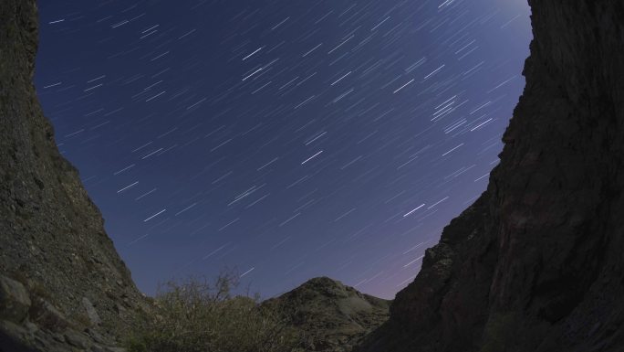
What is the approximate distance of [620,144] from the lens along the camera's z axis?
1112cm

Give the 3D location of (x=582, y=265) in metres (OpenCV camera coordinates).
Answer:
(6.09, 2.01, 11.54)

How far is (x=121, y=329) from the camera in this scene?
22.2 m

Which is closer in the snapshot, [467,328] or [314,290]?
[467,328]

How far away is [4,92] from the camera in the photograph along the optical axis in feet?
72.9

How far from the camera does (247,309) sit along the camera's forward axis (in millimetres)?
20281

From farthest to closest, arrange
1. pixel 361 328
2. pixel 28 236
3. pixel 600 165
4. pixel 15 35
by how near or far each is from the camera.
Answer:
1. pixel 361 328
2. pixel 15 35
3. pixel 28 236
4. pixel 600 165

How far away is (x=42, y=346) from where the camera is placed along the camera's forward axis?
44.6 ft

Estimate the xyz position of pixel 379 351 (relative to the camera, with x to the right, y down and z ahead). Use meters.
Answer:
(2.78, 7.26, 21.23)

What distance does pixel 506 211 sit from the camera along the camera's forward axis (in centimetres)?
1426

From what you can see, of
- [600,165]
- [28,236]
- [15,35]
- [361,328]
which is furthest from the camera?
[361,328]

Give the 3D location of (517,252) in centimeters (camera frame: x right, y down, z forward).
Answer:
(528, 197, 1315)

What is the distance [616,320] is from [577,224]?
14.2ft

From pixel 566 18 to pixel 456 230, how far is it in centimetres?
1259

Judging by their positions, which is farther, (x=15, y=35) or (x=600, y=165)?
(x=15, y=35)

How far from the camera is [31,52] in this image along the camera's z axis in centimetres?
2783

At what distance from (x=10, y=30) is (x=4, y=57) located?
226cm

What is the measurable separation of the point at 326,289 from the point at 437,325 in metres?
19.9

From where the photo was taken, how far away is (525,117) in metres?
15.2

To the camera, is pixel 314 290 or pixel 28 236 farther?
pixel 314 290

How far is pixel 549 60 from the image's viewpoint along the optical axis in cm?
1466

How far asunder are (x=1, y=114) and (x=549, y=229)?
20.9 meters

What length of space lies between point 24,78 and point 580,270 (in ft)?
87.1
